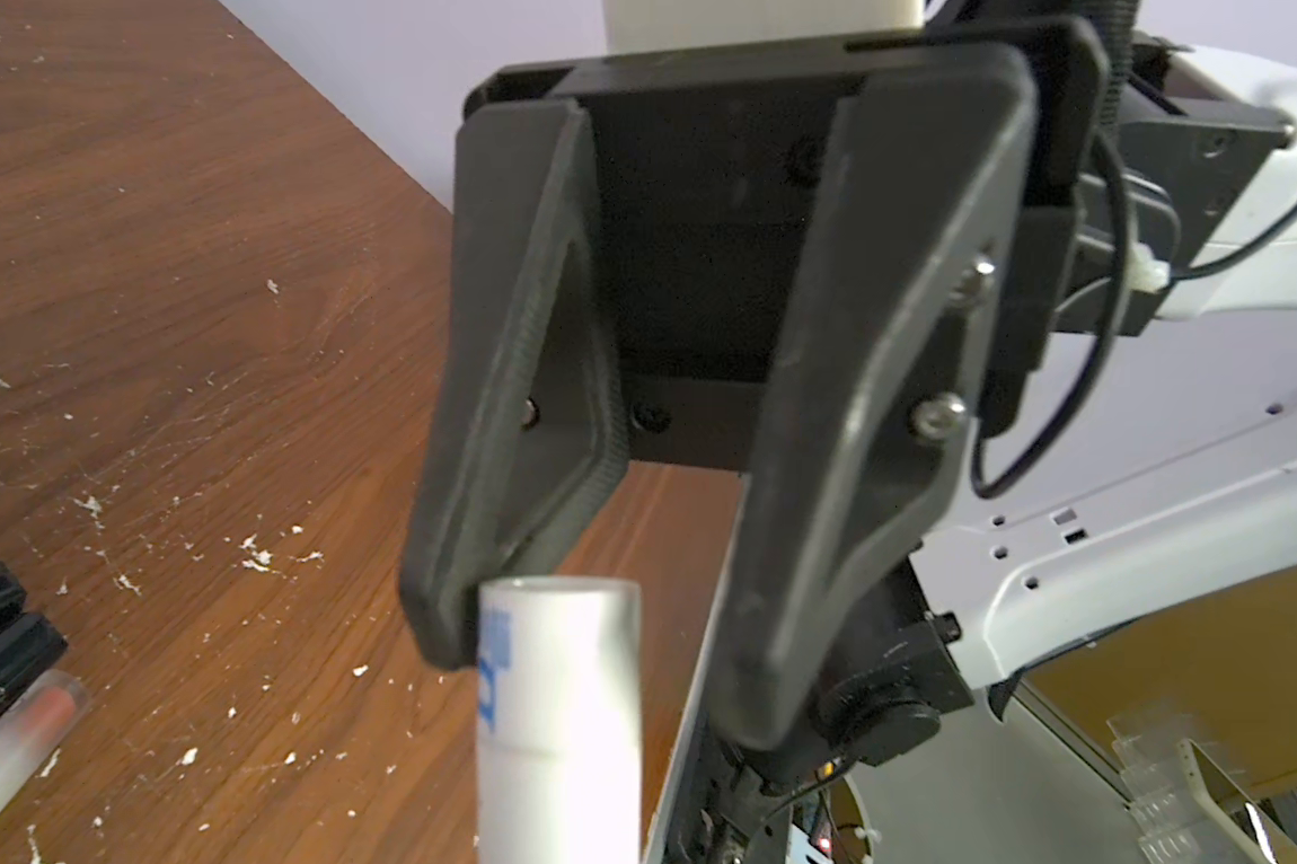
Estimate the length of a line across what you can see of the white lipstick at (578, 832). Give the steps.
Real span ≈ 1.8 cm
Opposite edges: (477, 832), (640, 832)
Apparent span = 640 − 477 = 163 px
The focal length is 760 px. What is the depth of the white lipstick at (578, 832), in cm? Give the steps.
Distance = focal length × real span / apparent span = 760 × 1.8 / 163 = 8.4 cm
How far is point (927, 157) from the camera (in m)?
0.088
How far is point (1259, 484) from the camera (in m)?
0.307
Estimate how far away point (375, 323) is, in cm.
49.6
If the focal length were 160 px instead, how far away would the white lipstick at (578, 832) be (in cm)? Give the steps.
Distance = focal length × real span / apparent span = 160 × 1.8 / 163 = 1.8 cm
